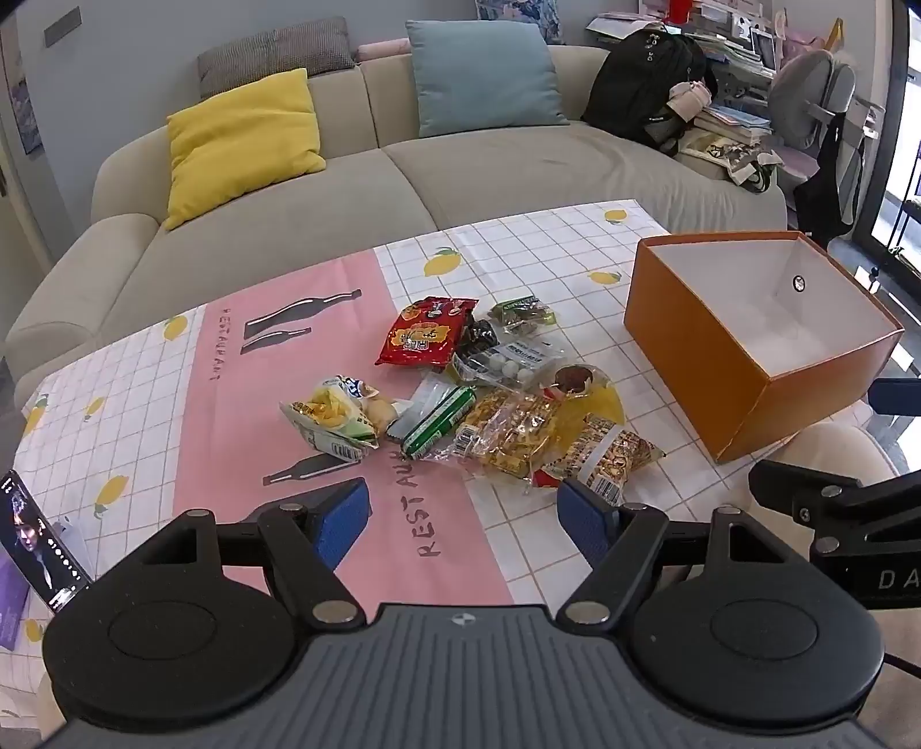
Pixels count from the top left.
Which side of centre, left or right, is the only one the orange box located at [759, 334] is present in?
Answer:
Right.
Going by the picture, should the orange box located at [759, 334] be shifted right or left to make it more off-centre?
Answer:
Right.
